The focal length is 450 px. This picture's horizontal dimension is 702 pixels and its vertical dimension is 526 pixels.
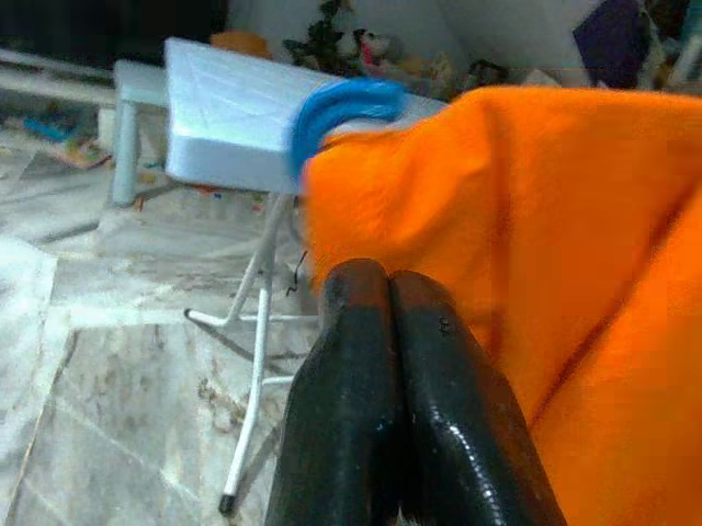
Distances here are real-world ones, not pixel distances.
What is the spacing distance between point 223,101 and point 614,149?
51.3 cm

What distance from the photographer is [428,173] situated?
94 millimetres

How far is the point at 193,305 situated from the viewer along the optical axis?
124.7cm

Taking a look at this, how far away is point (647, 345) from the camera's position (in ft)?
0.31

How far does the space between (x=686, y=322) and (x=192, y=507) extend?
89.9 cm

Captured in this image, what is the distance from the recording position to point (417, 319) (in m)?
0.08

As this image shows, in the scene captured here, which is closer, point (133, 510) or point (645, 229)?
point (645, 229)

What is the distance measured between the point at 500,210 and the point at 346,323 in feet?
0.14

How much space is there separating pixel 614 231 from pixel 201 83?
0.60 metres

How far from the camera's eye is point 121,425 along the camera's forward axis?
2.905ft

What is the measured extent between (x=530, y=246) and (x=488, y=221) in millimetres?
10

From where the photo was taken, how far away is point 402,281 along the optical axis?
0.10 m

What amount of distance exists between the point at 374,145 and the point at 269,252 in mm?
748

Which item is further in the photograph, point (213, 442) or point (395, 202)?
point (213, 442)

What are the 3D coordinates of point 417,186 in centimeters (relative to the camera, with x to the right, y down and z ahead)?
(1.4, -1.6, 9.4)

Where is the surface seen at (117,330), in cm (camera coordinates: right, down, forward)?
(-58.3, 16.8, 109.3)

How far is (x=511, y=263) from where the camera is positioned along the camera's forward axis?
0.10 m

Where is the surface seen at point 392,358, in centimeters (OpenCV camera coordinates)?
(0.6, 1.5, 6.7)

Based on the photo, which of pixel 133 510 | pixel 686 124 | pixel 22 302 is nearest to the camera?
pixel 686 124

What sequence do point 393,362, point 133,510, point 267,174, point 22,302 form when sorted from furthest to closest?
1. point 22,302
2. point 133,510
3. point 267,174
4. point 393,362

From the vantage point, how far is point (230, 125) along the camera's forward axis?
0.44 m

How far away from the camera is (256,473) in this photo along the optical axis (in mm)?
878

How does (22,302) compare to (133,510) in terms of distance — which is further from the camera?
(22,302)
